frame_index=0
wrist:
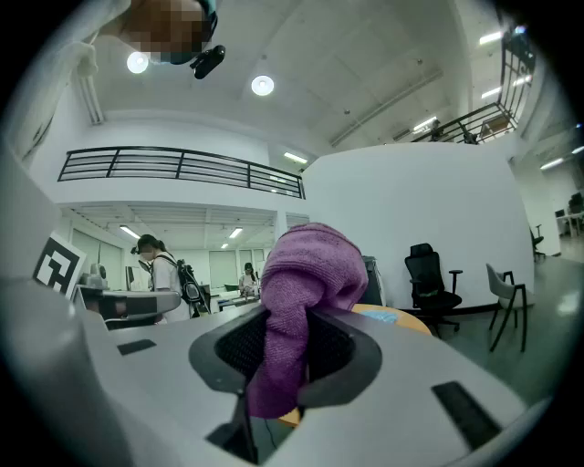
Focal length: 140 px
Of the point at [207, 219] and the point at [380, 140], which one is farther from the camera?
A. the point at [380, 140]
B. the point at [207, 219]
A
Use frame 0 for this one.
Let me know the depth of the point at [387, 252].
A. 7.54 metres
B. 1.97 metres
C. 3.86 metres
B
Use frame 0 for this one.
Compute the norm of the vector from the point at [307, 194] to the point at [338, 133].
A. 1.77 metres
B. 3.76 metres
B
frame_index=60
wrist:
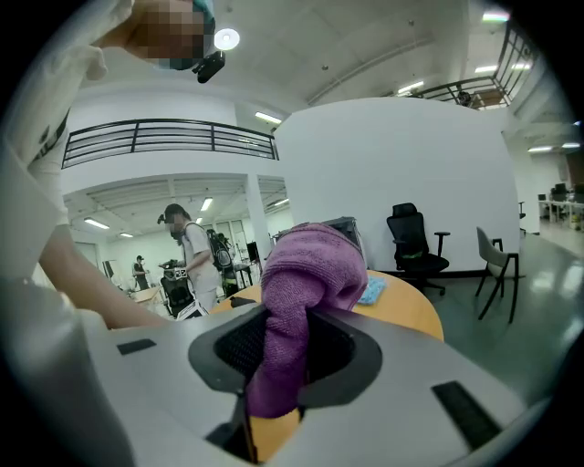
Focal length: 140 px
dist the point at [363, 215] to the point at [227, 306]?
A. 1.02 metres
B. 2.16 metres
B
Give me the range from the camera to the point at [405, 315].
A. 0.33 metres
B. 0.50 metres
A
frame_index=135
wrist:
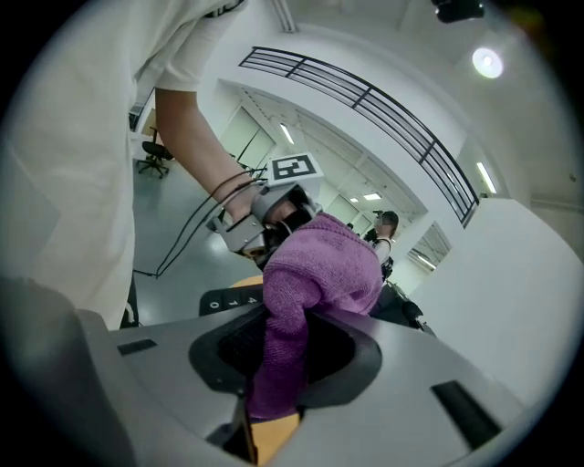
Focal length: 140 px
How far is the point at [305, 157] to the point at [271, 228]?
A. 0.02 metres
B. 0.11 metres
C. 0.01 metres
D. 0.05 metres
B
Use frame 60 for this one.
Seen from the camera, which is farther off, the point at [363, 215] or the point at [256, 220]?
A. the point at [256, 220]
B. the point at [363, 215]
A
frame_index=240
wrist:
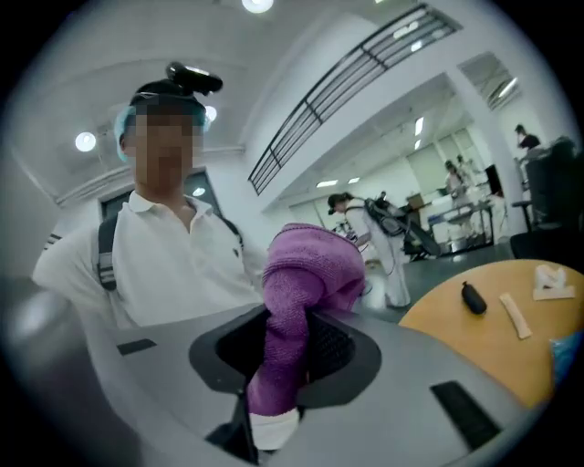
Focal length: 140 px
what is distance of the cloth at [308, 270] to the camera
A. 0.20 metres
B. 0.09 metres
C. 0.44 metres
B
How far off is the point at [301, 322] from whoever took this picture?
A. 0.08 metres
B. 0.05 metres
A
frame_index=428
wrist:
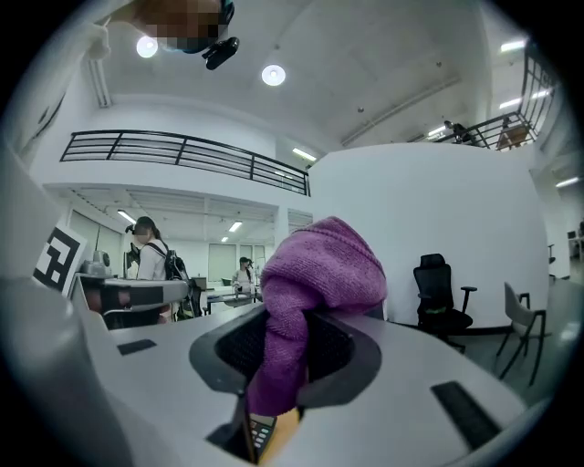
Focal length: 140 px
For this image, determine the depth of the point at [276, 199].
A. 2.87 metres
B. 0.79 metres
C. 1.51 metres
A
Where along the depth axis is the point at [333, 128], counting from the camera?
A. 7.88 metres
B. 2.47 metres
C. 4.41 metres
C
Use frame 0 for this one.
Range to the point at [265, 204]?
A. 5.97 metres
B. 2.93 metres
B
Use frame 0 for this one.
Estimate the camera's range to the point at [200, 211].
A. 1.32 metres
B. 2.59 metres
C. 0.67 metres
B
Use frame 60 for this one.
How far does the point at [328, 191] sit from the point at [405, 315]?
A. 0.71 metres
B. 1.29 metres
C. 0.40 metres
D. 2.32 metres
D
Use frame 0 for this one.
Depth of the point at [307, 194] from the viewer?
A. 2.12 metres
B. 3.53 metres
B
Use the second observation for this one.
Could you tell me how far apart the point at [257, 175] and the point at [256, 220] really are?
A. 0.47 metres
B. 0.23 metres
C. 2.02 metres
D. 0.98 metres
D
